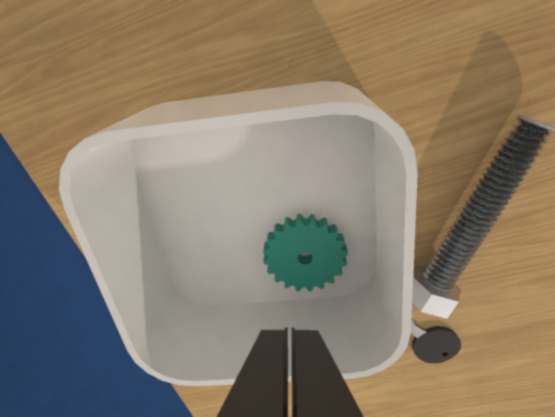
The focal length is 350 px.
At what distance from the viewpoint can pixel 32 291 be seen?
1.33 metres

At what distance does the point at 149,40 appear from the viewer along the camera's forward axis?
15.0cm

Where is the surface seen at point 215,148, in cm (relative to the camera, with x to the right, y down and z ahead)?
(-3.0, -2.9, 16.7)

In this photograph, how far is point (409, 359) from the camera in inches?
8.91

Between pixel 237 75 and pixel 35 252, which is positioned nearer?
pixel 237 75

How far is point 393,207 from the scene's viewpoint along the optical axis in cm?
13.8

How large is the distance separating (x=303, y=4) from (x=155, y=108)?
0.07m

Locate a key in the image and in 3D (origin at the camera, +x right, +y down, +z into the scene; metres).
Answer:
(434,343), at (0.097, 0.083, 0.215)

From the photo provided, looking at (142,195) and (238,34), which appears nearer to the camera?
(238,34)

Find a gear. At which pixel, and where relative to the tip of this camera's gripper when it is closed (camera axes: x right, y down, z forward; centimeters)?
(305, 240), offset (1.1, -2.0, 8.1)

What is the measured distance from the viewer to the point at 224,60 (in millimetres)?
152

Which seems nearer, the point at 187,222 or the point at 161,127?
the point at 161,127

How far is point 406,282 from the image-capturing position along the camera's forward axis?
0.13 m

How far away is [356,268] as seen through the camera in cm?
19.4

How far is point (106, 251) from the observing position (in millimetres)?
143

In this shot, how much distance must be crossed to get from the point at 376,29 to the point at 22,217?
1.39 metres

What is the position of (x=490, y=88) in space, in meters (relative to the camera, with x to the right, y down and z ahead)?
(0.093, -0.052, 0.152)

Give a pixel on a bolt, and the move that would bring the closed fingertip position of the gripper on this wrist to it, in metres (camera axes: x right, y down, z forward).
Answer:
[477, 219], offset (0.089, -0.031, 0.064)

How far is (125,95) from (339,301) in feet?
0.51

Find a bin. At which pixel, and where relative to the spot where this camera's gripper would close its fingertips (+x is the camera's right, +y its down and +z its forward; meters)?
[218, 213], offset (-0.034, -0.034, 0.086)

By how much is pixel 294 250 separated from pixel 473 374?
0.16m
